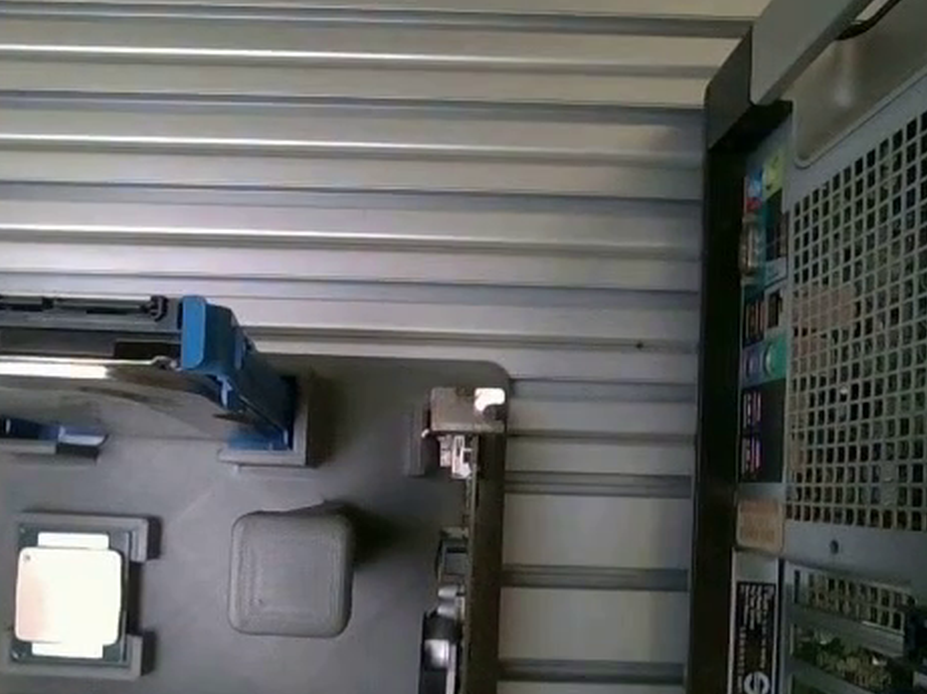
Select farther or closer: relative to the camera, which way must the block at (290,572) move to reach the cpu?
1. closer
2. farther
2
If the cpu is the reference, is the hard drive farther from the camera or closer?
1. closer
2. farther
1
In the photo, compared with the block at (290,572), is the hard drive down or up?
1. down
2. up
2
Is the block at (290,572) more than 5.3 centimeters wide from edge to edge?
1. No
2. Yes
1
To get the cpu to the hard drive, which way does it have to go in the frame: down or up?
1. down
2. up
2
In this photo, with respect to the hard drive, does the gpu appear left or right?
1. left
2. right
2
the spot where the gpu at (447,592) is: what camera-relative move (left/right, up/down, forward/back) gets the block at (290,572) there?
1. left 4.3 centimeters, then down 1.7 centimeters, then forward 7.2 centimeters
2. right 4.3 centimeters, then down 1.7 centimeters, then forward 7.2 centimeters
2
